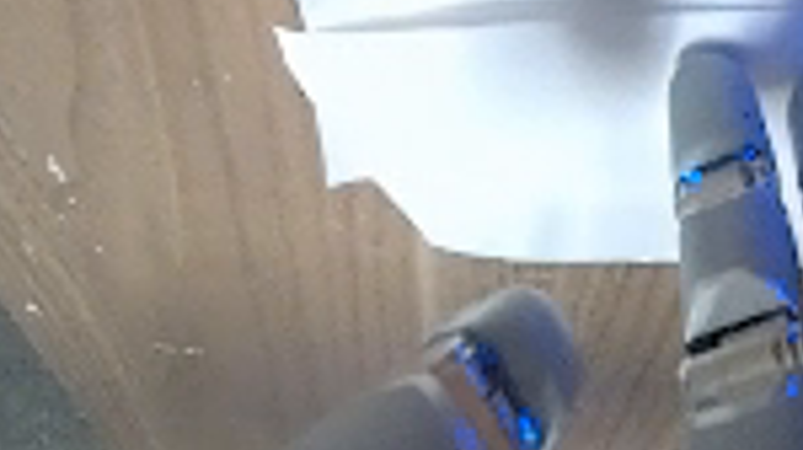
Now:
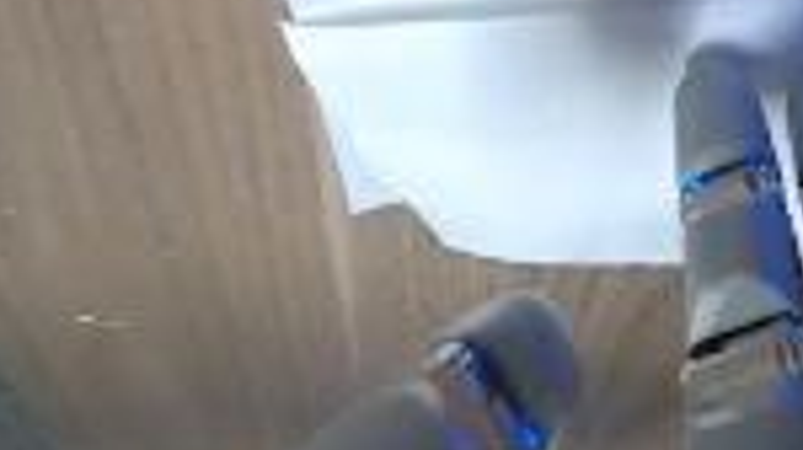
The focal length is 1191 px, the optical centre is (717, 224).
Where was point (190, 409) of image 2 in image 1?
[265, 431]
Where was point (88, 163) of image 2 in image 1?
[187, 201]
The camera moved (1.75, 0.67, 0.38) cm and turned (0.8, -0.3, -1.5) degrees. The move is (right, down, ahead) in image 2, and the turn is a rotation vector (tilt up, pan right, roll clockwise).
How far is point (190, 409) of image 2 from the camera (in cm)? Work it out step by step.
Same point in image 1: (265, 431)
Lens distortion: small, but non-square pixels can throw off triangulation
Depth by eye ≈ 29.8 cm
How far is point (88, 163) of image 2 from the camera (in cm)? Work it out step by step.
Same point in image 1: (187, 201)
Lens distortion: small
Without the rotation = (187, 201) rotated by (-0.8, 0.3, 1.5) degrees = (195, 204)
Shift in x = 195 − 88 = 107 px
Pixels from centre = 195 − 717 = -522 px
Depth = (focal length × move right − pixels from centre × move ahead) ÷ shift = (1191 × 1.75 − (-522) × 0.38) ÷ 107 = (2084.25 − (-198.36)) ÷ 107 = 2282.61 ÷ 107 = 21.3 cm
